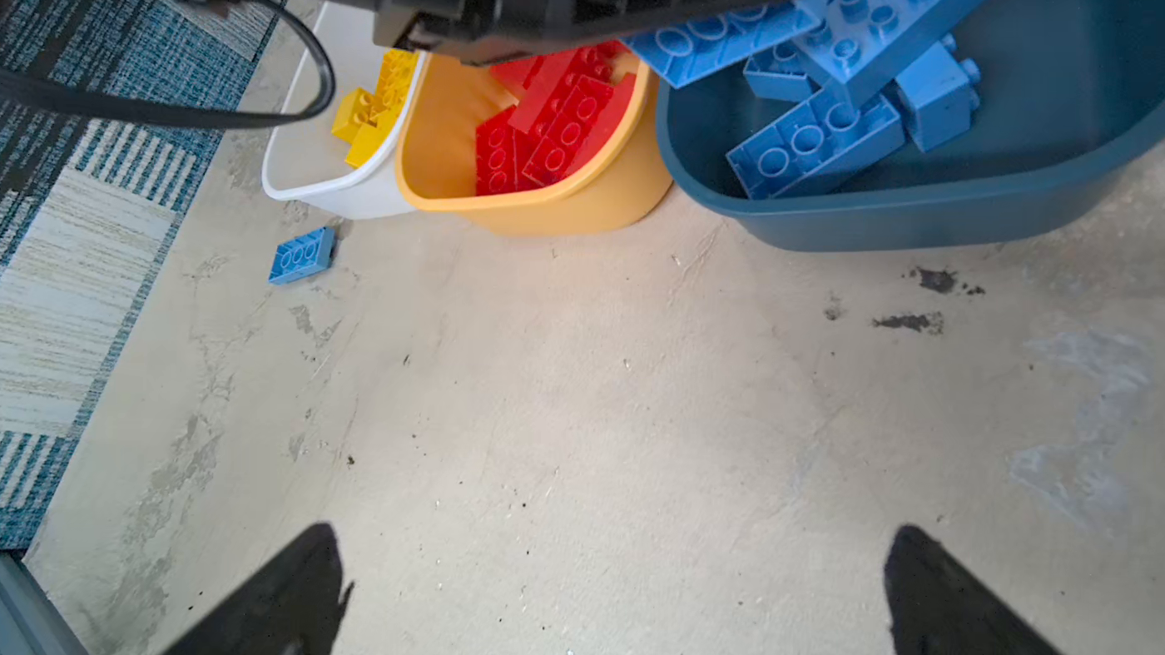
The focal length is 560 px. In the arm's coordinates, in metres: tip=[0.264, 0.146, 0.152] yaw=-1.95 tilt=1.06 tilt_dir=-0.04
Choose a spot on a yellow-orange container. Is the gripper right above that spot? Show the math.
Yellow-orange container: pixel (615, 187)
Going straight down, the gripper lands at: (820, 576)
Gap right in the picture ≈ -0.054 m
Gap up in the picture ≈ 0.144 m
Picture right, in the arm's axes = (cos(yaw), sin(yaw)) = (cos(-1.95), sin(-1.95)) = (-0.370, -0.929)
Picture up, in the arm's axes = (-sin(yaw), cos(yaw)) = (0.929, -0.370)
Move = gap right × picture right + gap up × picture up = -0.054 × (-0.370, -0.929) + 0.144 × (0.929, -0.370) = (0.154, -0.003) m
Goal = tip + move = (0.264, 0.146) + (0.154, -0.003) = (0.418, 0.143) m
Distance to move = √(0.154² + (-0.003)²) = 0.154 m
Lined up (within 0.02 m)? 0.154 ≥ 0.02, so no
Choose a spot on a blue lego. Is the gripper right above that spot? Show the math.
Blue lego: pixel (304, 254)
Going straight down, the gripper lands at: (820, 576)
Gap right in the picture ≈ -0.358 m
Gap up in the picture ≈ 0.208 m
Picture right, in the arm's axes = (cos(yaw), sin(yaw)) = (cos(-1.95), sin(-1.95)) = (-0.370, -0.929)
Picture up, in the arm's axes = (-sin(yaw), cos(yaw)) = (0.929, -0.370)
Move = gap right × picture right + gap up × picture up = -0.358 × (-0.370, -0.929) + 0.208 × (0.929, -0.370) = (0.326, 0.256) m
Goal = tip + move = (0.264, 0.146) + (0.326, 0.256) = (0.590, 0.402) m
Distance to move = √(0.326² + 0.256²) = 0.415 m
Lined up (within 0.02 m)? 0.415 ≥ 0.02, so no
